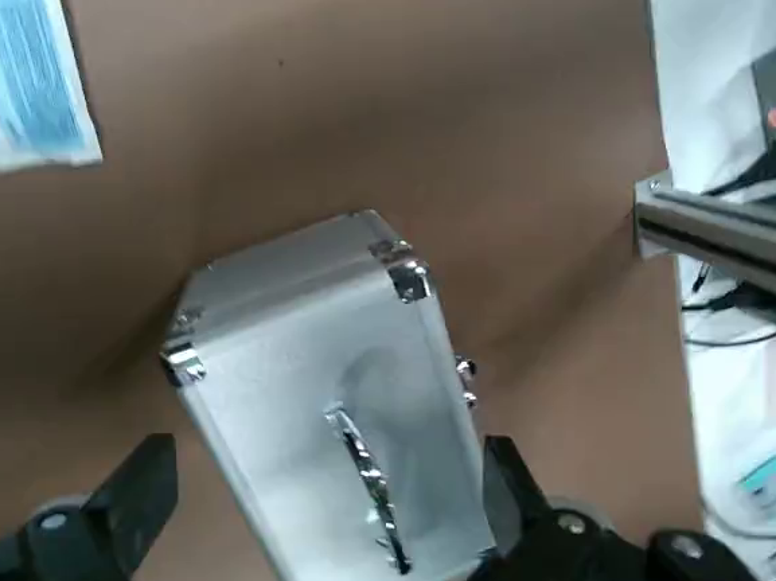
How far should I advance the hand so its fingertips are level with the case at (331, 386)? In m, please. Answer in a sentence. The along-axis distance from the fingertips to the case at (331, 386) works out to 0.141 m.
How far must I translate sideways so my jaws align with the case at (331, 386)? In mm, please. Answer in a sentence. The side-to-side move that centers the gripper on the case at (331, 386) is 11 mm to the left.
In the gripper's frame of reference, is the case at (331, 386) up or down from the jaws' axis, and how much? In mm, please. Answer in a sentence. The up/down move of the end effector in its own frame that lines it up with the case at (331, 386) is 32 mm down.
